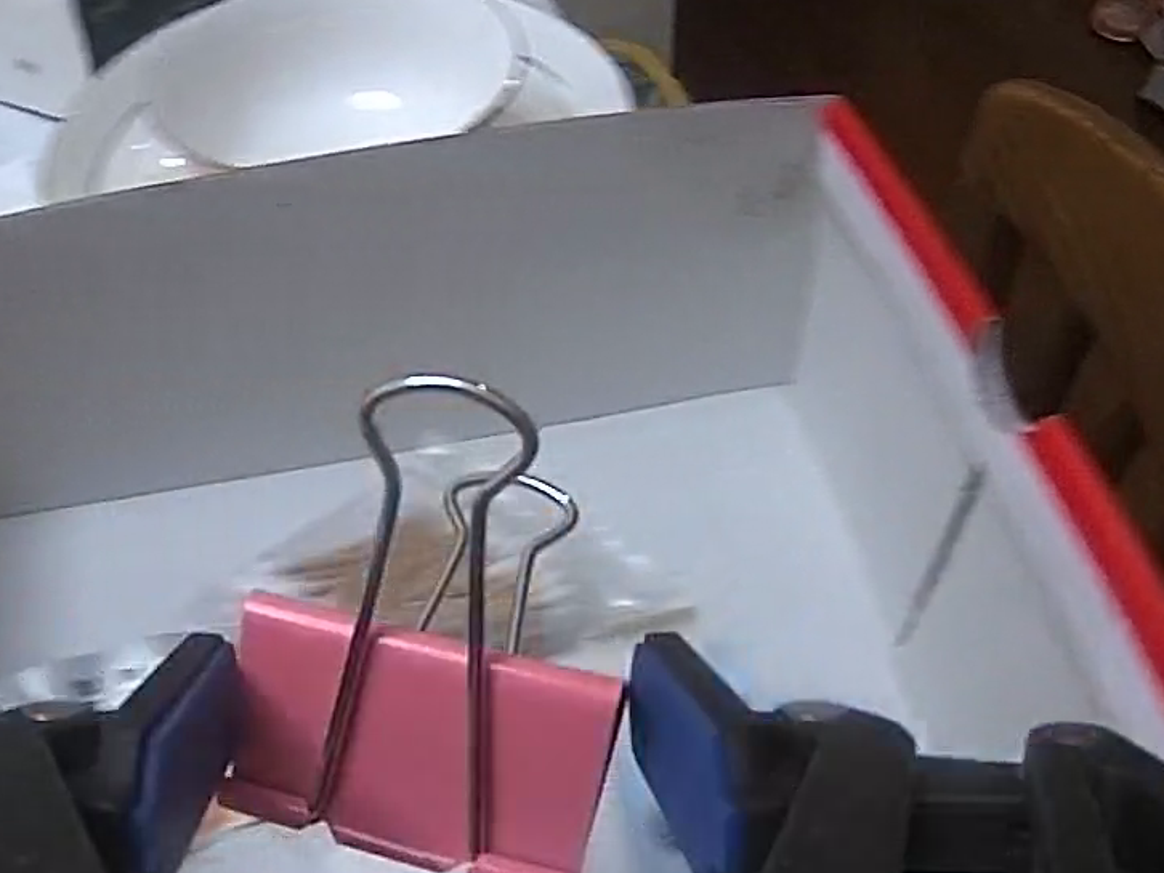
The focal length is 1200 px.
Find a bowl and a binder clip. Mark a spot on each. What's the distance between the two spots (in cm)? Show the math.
Bowl: at (363, 55), depth: about 38.7 cm
Binder clip: at (468, 756), depth: about 13.2 cm
Difference in the image plane: about 15.4 cm
Depth difference = 38.7 - 13.2 = 25.5 cm
Distance = sqrt(difference in the image plane^2 + depth difference^2) = sqrt(15.4^2 + 25.5^2) = 29.8 cm
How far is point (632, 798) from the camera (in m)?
0.278
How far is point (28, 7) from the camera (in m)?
0.462
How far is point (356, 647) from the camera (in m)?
0.134
